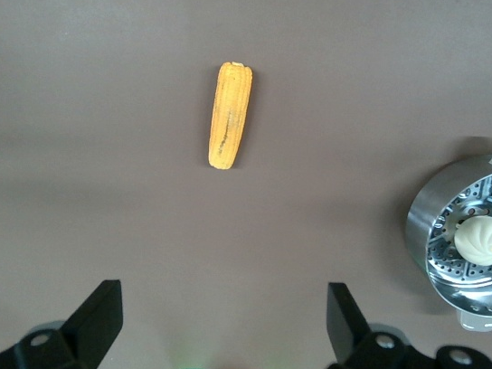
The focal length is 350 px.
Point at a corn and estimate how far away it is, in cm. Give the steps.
Position in the image: (231, 114)
Endpoints: (220, 169), (237, 63)
Size in the image = √((237 - 220)² + (169 - 63)²) = 107 px
Actual size ≈ 15.5 cm
Depth = focal length · actual size / size in the image = 350 · 15.5 / 107 = 50.7 cm
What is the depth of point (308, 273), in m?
0.606
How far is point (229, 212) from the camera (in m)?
0.579
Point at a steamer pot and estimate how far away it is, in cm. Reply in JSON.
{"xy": [455, 283], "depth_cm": 59.5}
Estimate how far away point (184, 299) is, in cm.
62.7
